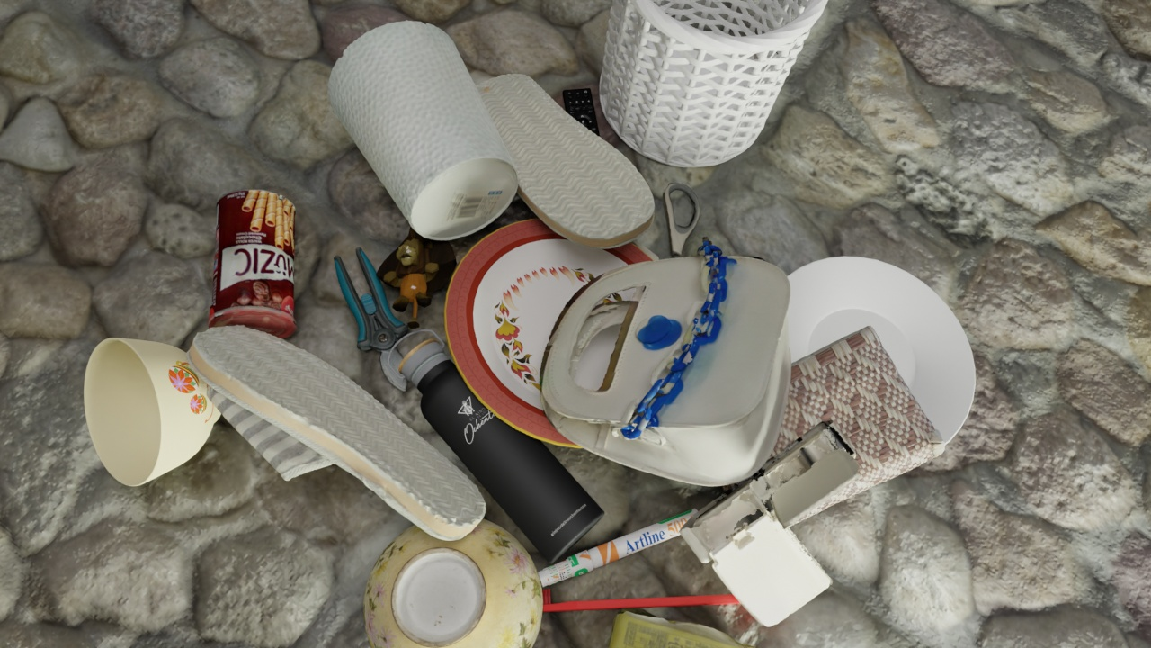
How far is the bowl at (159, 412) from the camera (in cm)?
67.8
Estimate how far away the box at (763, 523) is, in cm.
59.4
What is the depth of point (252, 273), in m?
0.701
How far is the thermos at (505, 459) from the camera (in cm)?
70.0
